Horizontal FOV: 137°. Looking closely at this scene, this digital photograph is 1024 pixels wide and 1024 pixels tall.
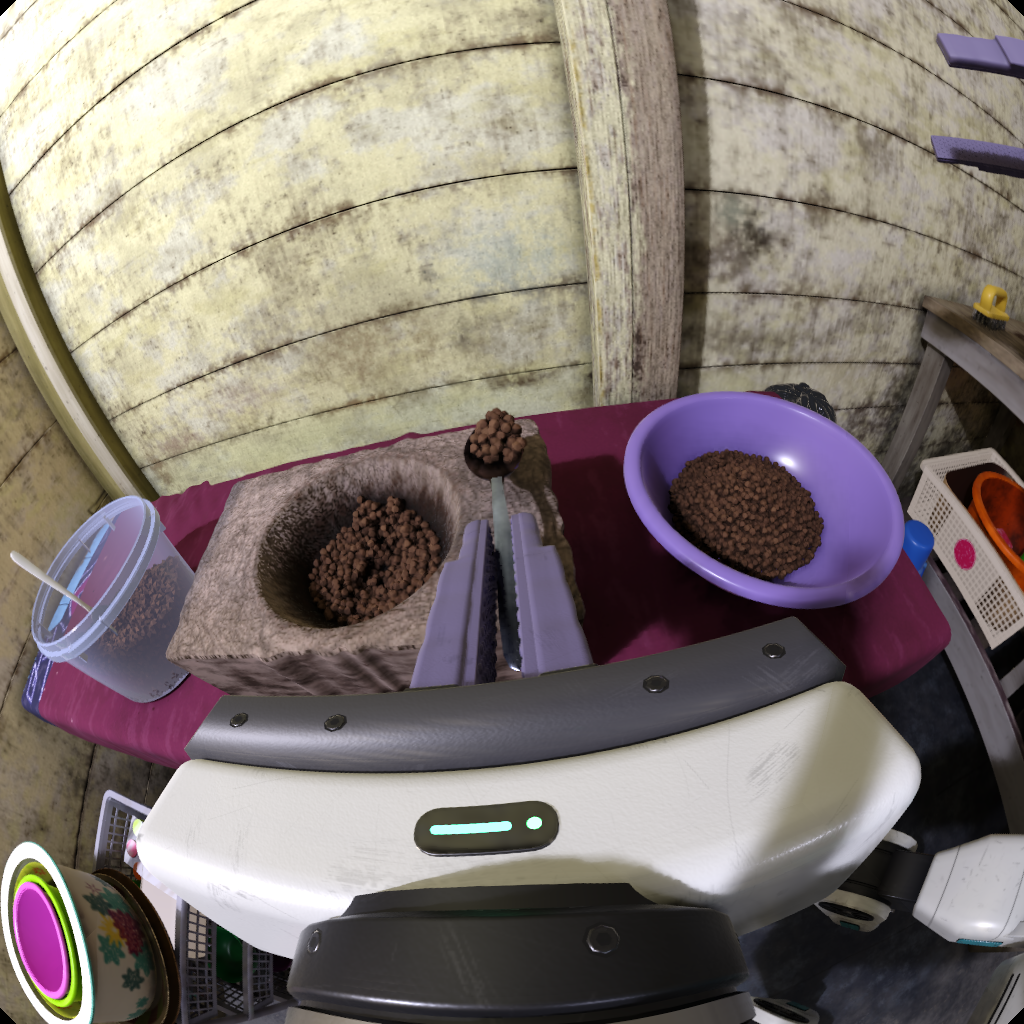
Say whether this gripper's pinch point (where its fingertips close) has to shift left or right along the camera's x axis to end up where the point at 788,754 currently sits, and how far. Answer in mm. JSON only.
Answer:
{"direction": "right", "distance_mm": 43}

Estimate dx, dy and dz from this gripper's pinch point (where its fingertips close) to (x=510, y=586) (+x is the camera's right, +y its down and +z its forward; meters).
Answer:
(0.003, 0.021, -0.013)

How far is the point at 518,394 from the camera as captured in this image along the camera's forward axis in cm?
61.1

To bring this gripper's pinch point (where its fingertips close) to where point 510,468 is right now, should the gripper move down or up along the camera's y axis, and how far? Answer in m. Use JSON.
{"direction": "up", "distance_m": 0.039}

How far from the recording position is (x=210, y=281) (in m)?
0.424

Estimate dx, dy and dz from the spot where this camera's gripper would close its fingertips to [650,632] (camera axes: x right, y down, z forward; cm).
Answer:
(11.7, 8.5, 12.1)

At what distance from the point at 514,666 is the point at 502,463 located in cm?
13.4

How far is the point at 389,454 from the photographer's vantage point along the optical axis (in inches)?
13.15

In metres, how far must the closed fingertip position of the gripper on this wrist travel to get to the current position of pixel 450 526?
0.102

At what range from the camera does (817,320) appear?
0.559 m

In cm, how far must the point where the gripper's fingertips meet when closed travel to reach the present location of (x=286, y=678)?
18.1

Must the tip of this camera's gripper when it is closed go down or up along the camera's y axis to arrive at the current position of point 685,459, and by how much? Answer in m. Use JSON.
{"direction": "up", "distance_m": 0.070}

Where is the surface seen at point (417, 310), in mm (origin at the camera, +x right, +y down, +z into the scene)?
(-123, -261, 507)

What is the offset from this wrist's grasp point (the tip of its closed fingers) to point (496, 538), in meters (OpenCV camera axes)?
(-0.004, 0.000, 0.004)

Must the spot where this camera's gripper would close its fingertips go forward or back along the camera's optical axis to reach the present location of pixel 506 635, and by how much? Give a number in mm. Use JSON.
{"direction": "back", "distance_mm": 27}

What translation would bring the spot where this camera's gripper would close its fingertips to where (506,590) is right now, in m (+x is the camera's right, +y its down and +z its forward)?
(0.001, 0.022, -0.014)

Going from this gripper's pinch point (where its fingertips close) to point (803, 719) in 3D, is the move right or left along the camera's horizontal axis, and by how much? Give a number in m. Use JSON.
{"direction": "right", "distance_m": 0.048}

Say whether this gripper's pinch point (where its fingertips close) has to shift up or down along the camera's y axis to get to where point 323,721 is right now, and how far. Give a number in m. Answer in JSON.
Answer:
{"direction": "down", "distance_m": 0.026}
